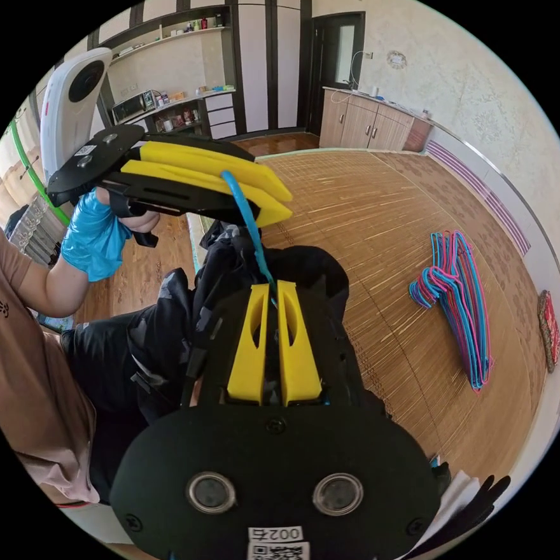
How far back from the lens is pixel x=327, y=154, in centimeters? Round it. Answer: 121 centimeters
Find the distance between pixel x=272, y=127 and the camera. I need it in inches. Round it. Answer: 143 inches
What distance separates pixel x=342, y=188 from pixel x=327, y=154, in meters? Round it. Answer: 0.55 meters
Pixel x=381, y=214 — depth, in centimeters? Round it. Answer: 84 centimeters
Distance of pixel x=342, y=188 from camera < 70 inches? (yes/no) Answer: Yes
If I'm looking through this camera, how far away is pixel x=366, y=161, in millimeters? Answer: 1221 millimeters
